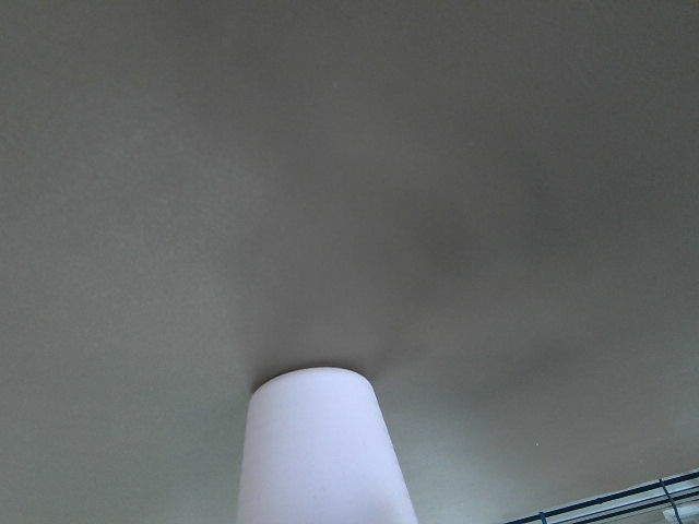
Estimate the camera's range to the point at (34, 19). Measure in m.
Around 0.097 meters.
How far away does the point at (33, 207) sit from the point where this was shot, in m?
Around 0.133 meters.
Check whether the distance from the camera to the point at (340, 81) exceeds 0.22 meters. Return a boolean.
False
